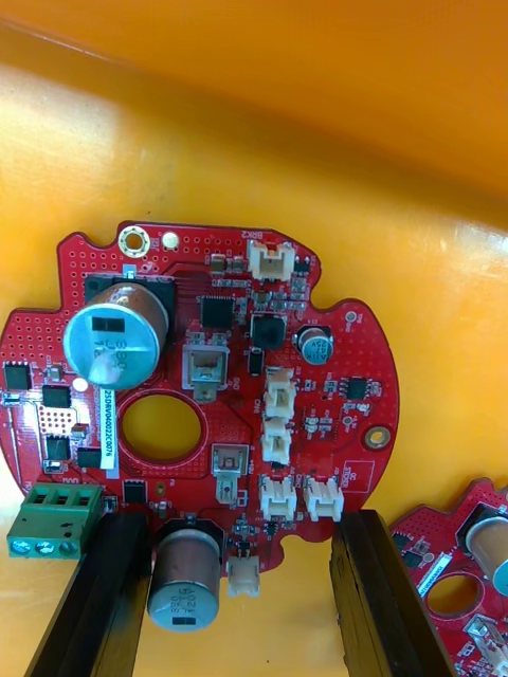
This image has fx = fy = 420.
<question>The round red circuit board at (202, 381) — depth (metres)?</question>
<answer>0.088 metres</answer>
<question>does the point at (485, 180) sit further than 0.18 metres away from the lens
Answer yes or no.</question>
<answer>no</answer>
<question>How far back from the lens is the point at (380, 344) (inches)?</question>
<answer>3.5 inches</answer>
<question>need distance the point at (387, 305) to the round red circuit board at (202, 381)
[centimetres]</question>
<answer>4.9 centimetres</answer>
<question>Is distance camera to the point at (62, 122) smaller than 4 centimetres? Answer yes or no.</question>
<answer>no</answer>
